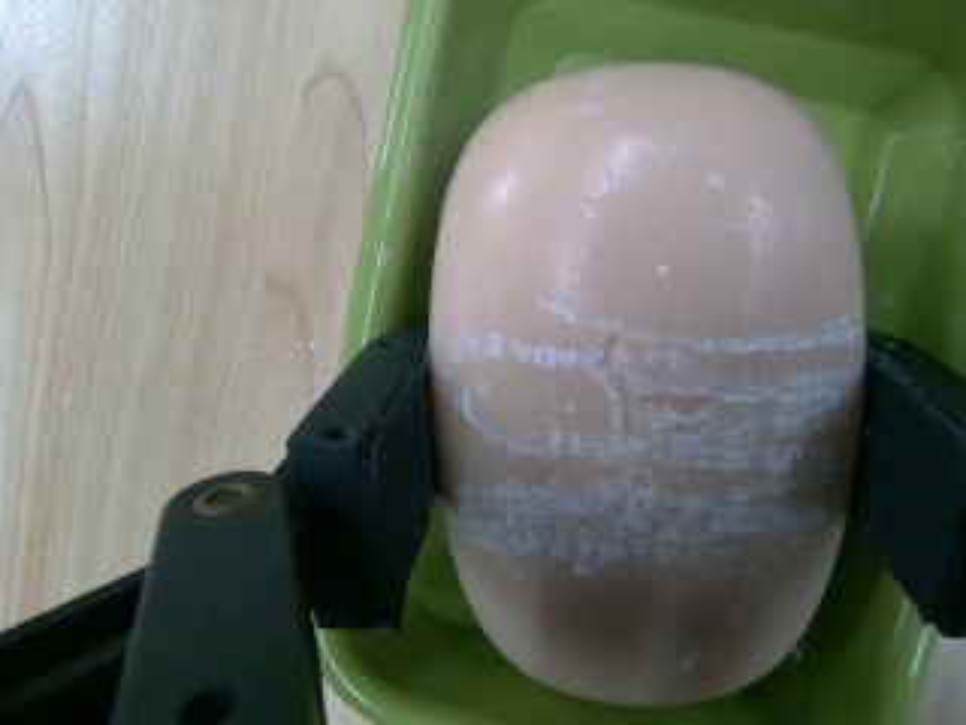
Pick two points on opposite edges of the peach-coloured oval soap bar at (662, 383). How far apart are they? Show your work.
True size ≈ 4.9 cm
Opposite edges: (433, 383), (858, 383)
Size in pixels = 858 − 433 = 425 px
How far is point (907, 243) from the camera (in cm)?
10.5
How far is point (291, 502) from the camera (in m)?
0.07
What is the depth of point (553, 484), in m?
0.07
